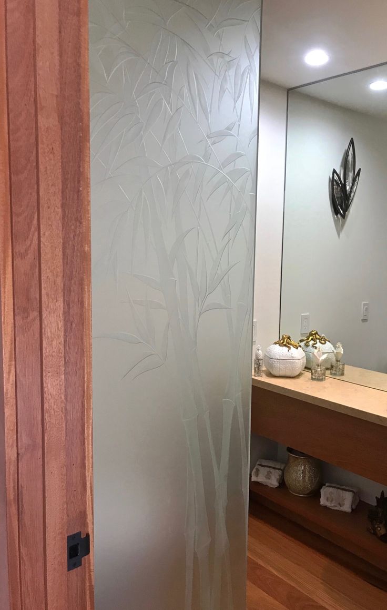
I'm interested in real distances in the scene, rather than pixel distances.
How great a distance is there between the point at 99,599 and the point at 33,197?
88 centimetres

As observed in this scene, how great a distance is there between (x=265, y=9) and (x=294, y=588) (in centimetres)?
238

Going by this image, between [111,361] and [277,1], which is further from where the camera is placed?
[277,1]

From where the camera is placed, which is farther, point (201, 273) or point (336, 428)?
point (336, 428)

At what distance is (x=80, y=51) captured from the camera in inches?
29.1

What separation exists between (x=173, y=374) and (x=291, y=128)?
81.0 inches

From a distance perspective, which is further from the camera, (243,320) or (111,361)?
(243,320)

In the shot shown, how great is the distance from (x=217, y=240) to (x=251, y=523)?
1962 millimetres

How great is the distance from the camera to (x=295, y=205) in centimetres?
279

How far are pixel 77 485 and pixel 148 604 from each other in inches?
21.8

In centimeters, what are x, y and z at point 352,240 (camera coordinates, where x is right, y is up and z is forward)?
(81, 32, 249)

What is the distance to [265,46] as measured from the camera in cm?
220

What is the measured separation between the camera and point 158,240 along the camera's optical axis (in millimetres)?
1100

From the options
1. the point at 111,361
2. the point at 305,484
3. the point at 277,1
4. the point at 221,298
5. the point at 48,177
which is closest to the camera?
the point at 48,177

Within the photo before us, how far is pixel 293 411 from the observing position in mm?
2447

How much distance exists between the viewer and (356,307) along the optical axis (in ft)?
8.15

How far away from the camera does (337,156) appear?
101 inches

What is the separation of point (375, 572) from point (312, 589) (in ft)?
1.09

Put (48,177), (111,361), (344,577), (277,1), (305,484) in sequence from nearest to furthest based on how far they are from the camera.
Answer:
(48,177) < (111,361) < (277,1) < (344,577) < (305,484)

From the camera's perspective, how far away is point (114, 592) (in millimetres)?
1095

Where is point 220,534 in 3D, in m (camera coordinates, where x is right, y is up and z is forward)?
(0.07, -0.63, 1.34)

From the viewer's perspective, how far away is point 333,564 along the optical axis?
7.57 ft

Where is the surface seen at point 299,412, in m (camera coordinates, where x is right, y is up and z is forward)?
(0.52, -0.53, 2.42)
